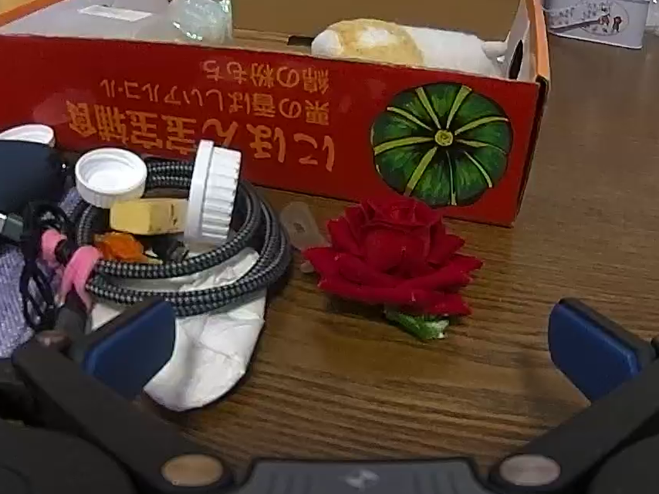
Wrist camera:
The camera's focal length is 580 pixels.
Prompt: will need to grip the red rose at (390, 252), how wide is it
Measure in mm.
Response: Best guess: 52 millimetres.

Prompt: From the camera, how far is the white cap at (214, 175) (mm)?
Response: The white cap at (214, 175) sits about 203 millimetres away.

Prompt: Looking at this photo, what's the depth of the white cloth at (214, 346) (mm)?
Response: It's roughly 174 millimetres from the lens.

